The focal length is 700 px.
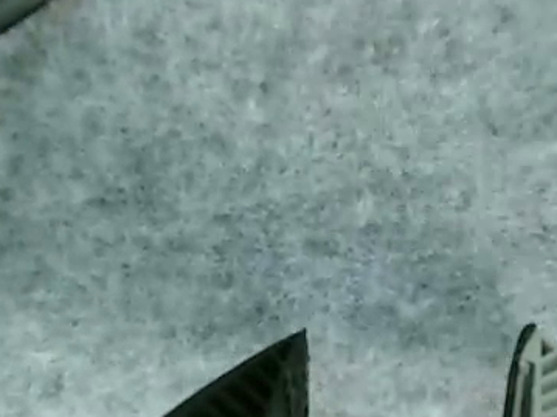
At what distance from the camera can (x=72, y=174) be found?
123 mm

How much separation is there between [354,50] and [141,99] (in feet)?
0.116

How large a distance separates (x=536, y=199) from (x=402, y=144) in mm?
24

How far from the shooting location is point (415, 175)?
0.115 meters

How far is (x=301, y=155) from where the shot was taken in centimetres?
11.7

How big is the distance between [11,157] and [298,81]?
5.0cm

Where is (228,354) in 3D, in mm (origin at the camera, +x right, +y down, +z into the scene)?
(-9, 27, 128)

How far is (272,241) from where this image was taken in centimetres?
12.2

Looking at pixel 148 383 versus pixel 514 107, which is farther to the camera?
pixel 148 383

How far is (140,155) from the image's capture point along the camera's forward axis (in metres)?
0.120

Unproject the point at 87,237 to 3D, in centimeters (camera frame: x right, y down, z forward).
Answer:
(-3.3, 0.5, 12.6)

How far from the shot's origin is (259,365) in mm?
115

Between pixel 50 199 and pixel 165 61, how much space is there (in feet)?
0.103

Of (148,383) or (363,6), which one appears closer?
(363,6)

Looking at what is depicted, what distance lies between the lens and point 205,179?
0.120 m

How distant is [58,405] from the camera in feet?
0.443

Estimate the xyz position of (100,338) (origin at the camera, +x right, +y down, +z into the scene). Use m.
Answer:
(-0.032, 0.024, 0.130)

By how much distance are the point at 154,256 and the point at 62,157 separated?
0.88 inches

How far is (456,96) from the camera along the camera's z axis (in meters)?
0.111
